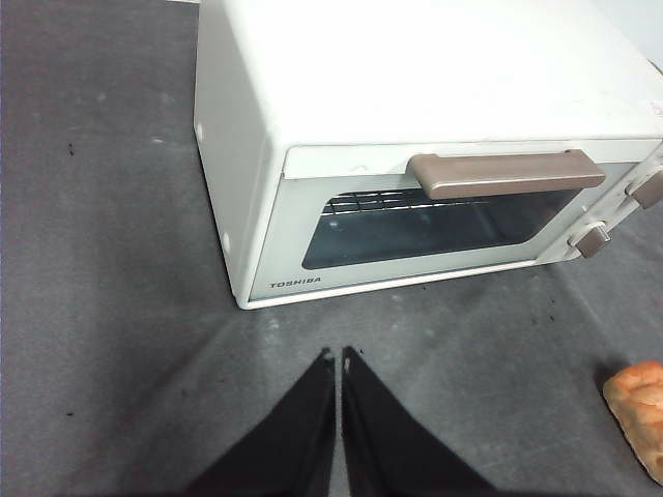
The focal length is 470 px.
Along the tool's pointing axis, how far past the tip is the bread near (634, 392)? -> Roughly 23 cm ahead of the tips.
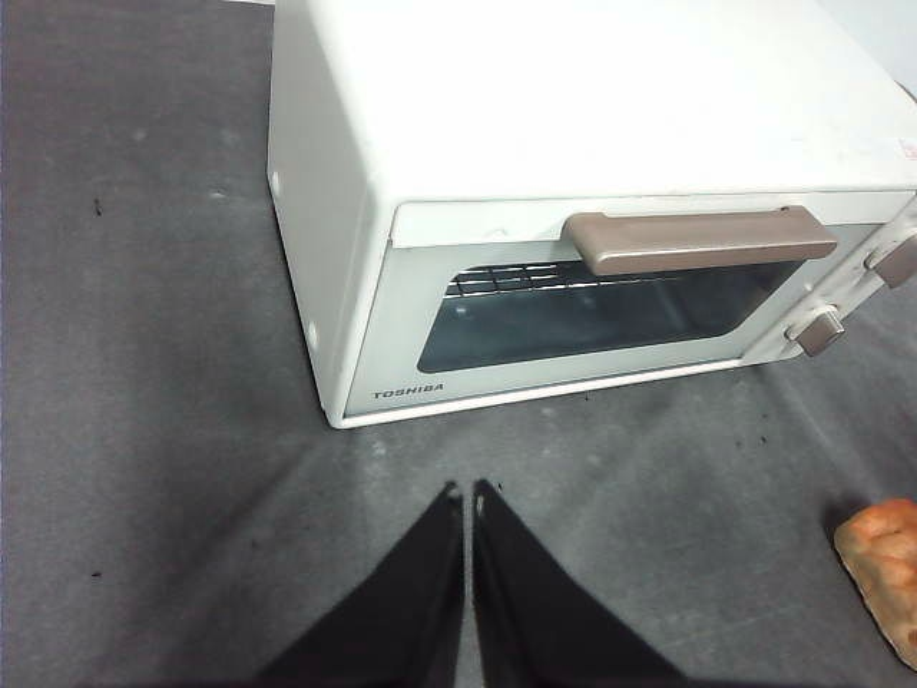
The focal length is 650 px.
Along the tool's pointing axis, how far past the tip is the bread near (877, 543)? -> Roughly 23 cm ahead of the tips.
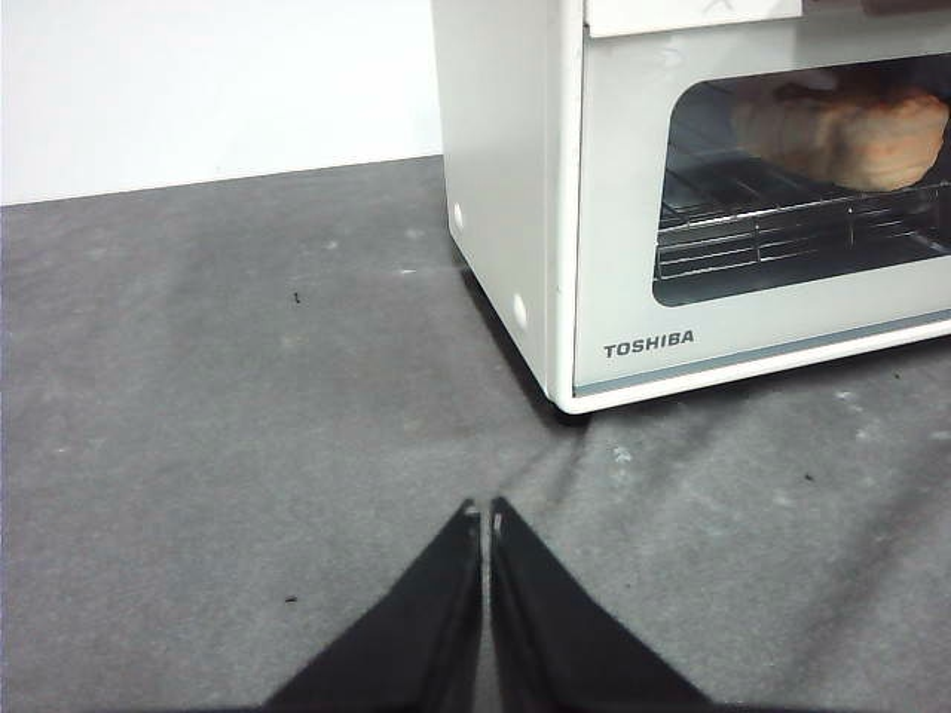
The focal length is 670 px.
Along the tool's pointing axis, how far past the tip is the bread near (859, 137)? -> Roughly 21 cm ahead of the tips.
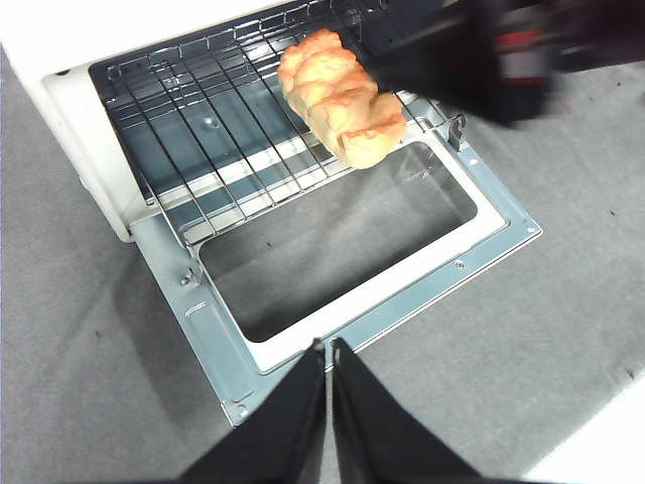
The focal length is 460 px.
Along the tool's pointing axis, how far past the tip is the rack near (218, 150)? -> Roughly 28 cm ahead of the tips.
